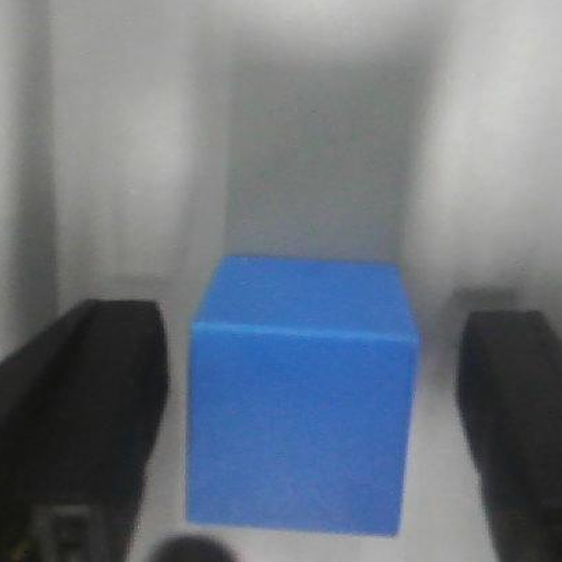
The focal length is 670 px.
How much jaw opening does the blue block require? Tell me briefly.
Around 34 millimeters, I'd say.
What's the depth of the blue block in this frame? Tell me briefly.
Somewhere near 104 millimeters.
